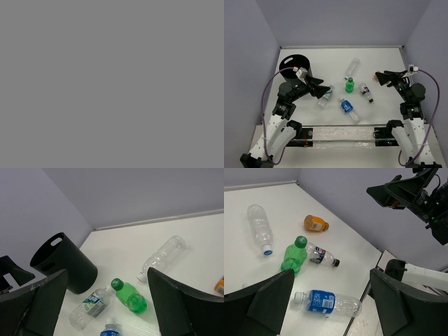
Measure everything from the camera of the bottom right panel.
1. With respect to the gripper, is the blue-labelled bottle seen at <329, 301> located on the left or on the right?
Left
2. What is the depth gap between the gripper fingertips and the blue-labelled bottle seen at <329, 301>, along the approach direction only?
Approximately 2.4 inches
